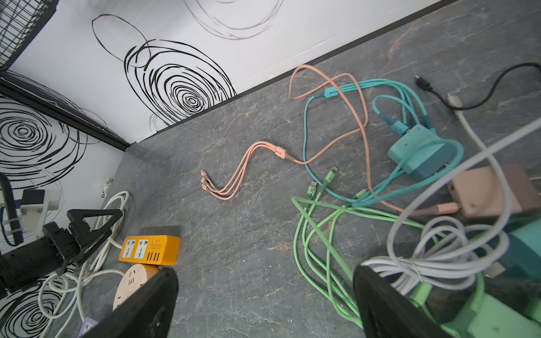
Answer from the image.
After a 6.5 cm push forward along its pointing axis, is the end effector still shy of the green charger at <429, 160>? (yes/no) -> Yes.
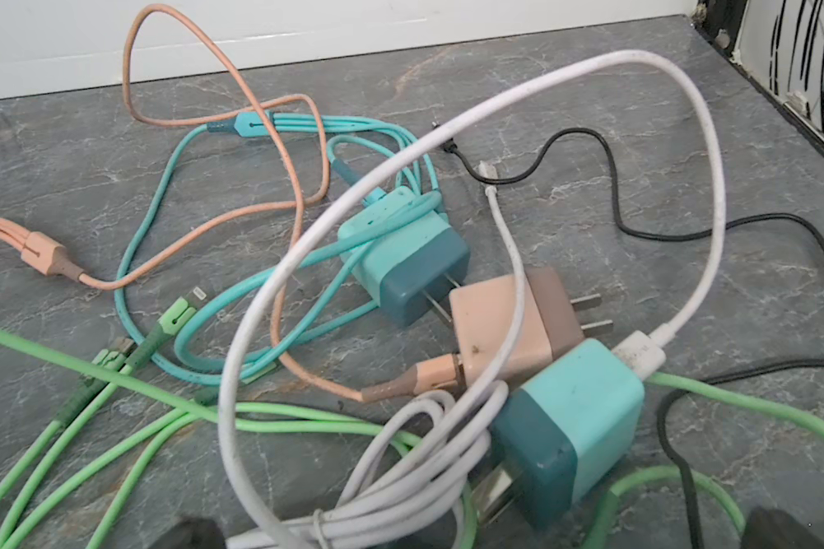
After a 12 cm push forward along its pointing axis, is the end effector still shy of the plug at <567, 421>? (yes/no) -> No.
